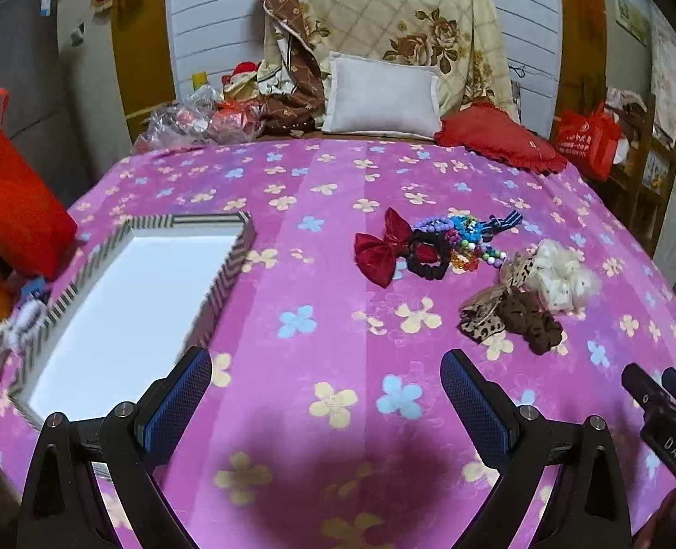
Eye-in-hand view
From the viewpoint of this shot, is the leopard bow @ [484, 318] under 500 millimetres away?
yes
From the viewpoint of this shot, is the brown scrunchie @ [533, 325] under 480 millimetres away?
yes
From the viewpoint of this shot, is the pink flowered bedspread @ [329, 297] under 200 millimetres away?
no
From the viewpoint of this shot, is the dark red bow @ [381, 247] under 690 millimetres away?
yes
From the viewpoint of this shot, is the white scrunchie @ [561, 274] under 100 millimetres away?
no
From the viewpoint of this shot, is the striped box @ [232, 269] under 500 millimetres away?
yes
